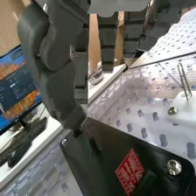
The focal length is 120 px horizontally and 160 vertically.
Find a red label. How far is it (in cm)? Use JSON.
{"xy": [129, 171], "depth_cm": 8.9}
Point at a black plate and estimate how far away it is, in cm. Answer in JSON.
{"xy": [111, 150], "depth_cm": 13.6}
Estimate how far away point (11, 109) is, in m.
0.78
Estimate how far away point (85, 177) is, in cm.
12.8
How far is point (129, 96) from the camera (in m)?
0.23
